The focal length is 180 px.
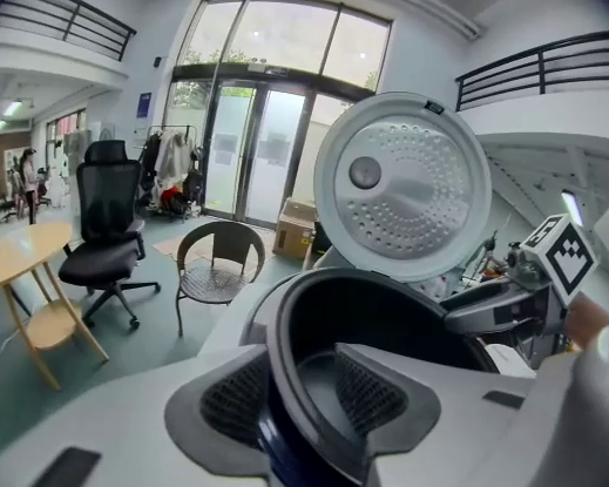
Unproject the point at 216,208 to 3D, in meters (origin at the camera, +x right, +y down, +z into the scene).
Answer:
(-1.969, -0.814, 3.780)

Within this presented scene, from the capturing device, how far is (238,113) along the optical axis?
3059 millimetres

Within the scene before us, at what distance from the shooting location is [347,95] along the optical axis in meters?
2.897

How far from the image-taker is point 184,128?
2800 millimetres

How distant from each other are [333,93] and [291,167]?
1.677 m

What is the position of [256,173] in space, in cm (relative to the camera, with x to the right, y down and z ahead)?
(-97.9, -145.7, 352.2)

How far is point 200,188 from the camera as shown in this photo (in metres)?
3.233

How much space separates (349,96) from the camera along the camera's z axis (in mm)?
2906

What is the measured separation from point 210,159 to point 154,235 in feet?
6.383

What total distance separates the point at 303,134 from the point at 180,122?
2.726 meters

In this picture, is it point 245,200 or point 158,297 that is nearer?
point 158,297

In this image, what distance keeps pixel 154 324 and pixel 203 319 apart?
0.470 metres

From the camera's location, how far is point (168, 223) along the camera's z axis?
2.984 m

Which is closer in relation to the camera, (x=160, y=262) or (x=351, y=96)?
(x=160, y=262)

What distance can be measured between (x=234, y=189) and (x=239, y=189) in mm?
141

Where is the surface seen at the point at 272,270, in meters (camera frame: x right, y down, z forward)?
(-0.460, 0.389, 2.546)

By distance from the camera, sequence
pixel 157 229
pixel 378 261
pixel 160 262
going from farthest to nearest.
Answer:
pixel 157 229
pixel 160 262
pixel 378 261

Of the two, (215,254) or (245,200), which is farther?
(245,200)

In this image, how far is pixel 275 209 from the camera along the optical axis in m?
3.791

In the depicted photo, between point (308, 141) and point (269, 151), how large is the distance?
78.5cm

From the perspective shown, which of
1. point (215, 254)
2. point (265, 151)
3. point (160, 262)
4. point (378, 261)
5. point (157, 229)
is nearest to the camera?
point (378, 261)

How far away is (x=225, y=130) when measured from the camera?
3.186m

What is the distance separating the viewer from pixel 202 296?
1.027 m
